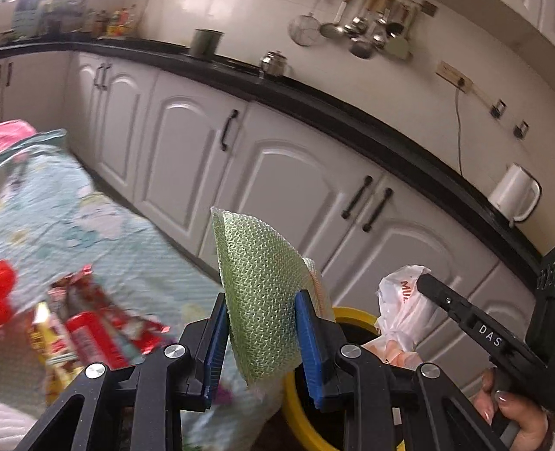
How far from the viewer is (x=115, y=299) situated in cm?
22.2

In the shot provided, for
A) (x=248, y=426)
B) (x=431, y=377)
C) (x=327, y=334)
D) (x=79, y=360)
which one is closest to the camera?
(x=431, y=377)

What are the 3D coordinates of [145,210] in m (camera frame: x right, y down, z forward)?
(-0.553, -0.068, 1.024)

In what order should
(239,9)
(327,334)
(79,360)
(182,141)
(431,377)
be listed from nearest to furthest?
(431,377) → (327,334) → (79,360) → (182,141) → (239,9)

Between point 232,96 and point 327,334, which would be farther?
point 232,96

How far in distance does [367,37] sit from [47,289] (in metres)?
1.301

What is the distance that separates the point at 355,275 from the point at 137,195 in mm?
902

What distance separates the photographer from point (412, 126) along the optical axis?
0.984 m

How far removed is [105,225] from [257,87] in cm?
52.9

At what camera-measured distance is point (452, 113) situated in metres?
0.873

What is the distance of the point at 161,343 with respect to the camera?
0.205 m

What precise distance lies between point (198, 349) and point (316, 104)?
716 mm

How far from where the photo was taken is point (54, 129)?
1095 mm

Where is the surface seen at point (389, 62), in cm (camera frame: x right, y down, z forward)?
(49.3, -70.0, 91.8)

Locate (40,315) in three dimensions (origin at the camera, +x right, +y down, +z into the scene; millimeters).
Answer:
(-190, 70, 140)

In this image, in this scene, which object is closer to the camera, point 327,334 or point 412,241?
point 327,334

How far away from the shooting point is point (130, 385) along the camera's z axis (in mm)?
59

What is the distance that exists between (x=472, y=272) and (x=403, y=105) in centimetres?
75.2

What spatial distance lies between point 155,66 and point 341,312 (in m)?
0.945

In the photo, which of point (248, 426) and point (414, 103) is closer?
point (248, 426)

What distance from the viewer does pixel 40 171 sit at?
294mm

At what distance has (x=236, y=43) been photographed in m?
1.150

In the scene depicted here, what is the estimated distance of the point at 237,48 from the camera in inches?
45.66
